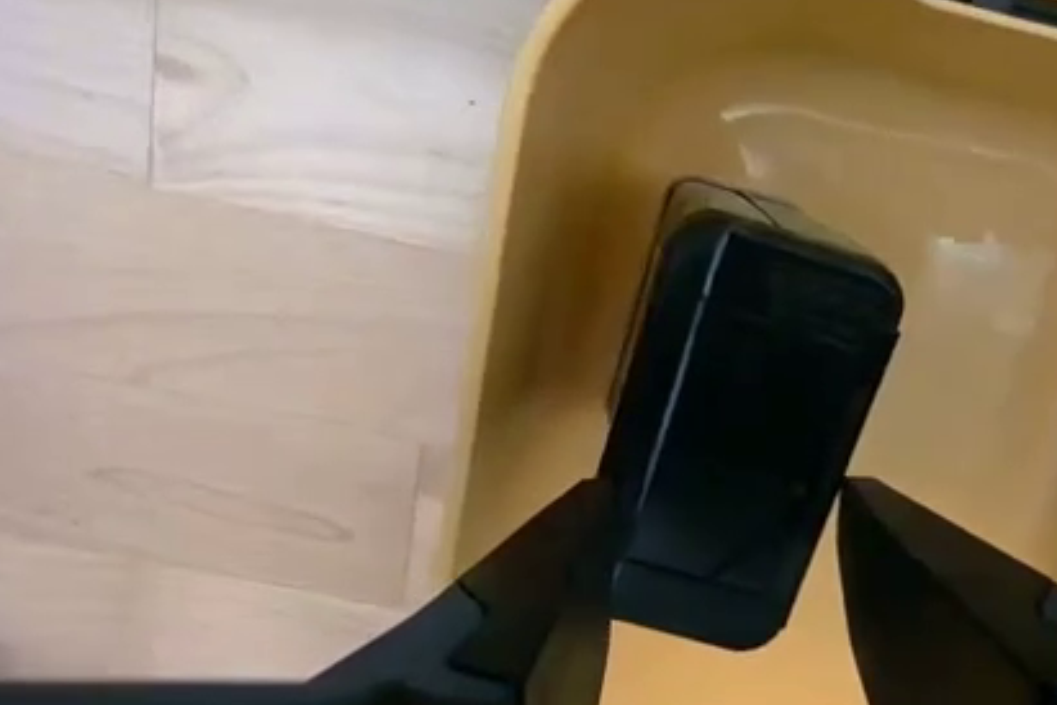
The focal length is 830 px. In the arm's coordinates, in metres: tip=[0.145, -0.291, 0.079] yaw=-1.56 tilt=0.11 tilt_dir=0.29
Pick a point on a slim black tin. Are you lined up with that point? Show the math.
Slim black tin: at (749, 425)
Where the gripper would land: (727, 508)
Offset right in the picture ≈ 0.002 m
Offset up in the picture ≈ 0.012 m
Picture right, in the arm's axes = (cos(yaw), sin(yaw)) = (cos(-1.56), sin(-1.56)) = (0.011, -1.000)
Picture up, in the arm's axes = (-sin(yaw), cos(yaw)) = (1.000, 0.011)
Move = offset right · picture right + offset up · picture up = 0.002 · (0.011, -1.000) + 0.012 · (1.000, 0.011) = (0.012, -0.002) m
New position = tip + move = (0.145, -0.291) + (0.012, -0.002) = (0.157, -0.293) m
Length of the move = √(0.012² + (-0.002)²) = 0.012 m
Lined up (within 0.02 m)? 0.012 < 0.02, so yes
